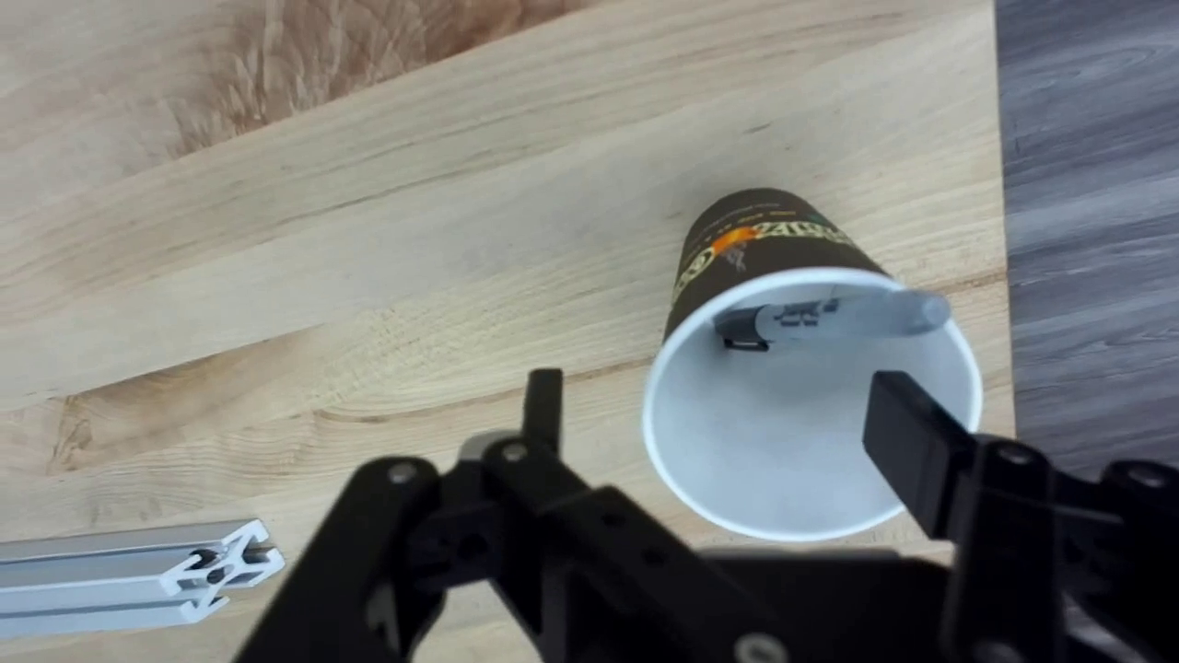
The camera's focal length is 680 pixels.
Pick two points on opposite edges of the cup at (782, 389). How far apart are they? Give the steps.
True size: about 8.4 cm
Opposite edges: (688, 506), (882, 268)
Apparent size = sqrt((882 - 688)^2 + (506 - 268)^2) = 307 px
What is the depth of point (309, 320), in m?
0.308
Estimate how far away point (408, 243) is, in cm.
28.5
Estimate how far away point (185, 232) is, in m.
0.290
